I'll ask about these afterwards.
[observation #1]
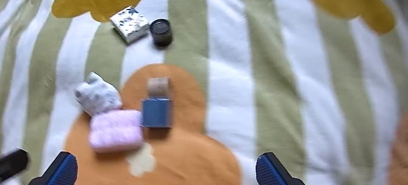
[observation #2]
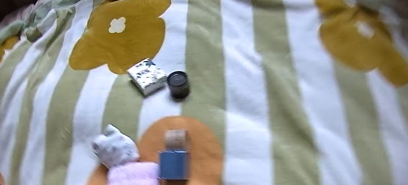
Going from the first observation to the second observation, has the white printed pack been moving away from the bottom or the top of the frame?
the top

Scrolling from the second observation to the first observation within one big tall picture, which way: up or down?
down

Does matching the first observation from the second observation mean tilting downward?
yes

